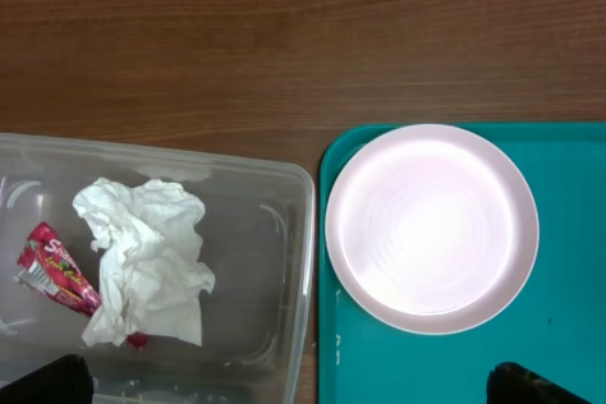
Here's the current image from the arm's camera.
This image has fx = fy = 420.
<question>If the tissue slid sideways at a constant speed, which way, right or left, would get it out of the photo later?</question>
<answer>Right</answer>
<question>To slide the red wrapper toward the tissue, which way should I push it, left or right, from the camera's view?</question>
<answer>Right</answer>
